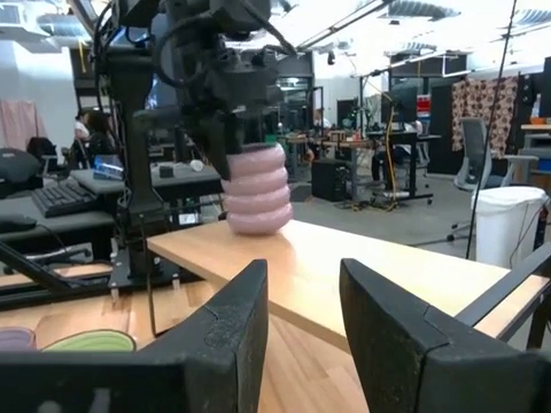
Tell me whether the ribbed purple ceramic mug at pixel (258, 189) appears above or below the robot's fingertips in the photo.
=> above
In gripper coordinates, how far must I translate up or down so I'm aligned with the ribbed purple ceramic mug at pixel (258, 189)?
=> down by 9 cm
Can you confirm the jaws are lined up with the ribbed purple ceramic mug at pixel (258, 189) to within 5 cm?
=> no
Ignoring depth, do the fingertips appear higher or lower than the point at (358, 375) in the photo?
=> higher
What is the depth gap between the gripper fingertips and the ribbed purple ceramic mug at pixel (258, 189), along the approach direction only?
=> 35 cm
